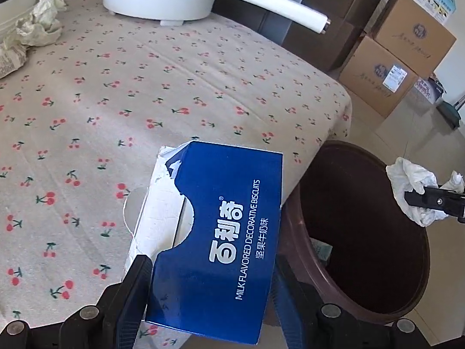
[request] For my lab report, what is the width of the torn blue biscuit box at (209,218)? (Unit: cm) Number only.
[reply] 6.2
